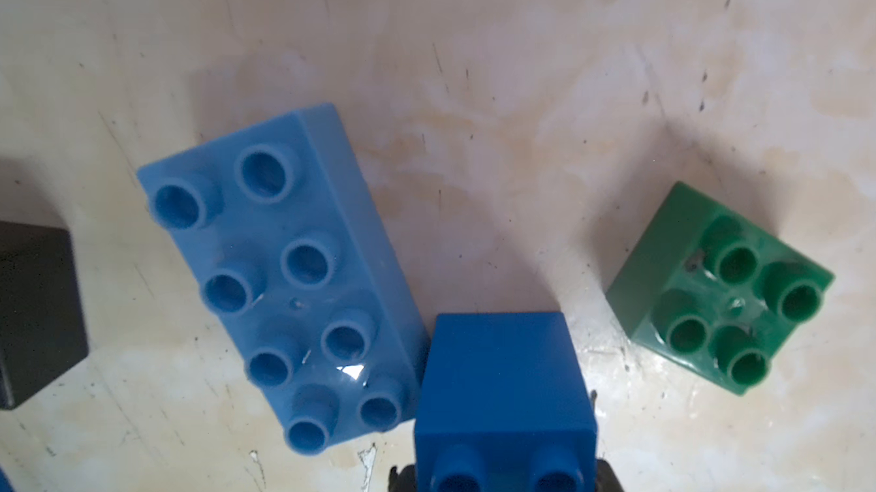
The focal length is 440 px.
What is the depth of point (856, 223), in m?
0.102
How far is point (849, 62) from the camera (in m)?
0.090
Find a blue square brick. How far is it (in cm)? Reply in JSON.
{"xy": [504, 383], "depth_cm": 8.4}
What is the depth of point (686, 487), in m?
0.127
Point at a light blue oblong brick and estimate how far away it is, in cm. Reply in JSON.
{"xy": [281, 280], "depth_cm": 7.8}
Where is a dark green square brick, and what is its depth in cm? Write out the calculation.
Pixel: (721, 299)
Endpoints: (674, 362), (759, 227)
Size in the image = √((759 − 674)² + (362 − 227)²) = 160 px
Real size ≈ 2.9 cm
Depth = focal length × real size ÷ size in the image = 440 × 2.9 ÷ 160 = 8.0 cm
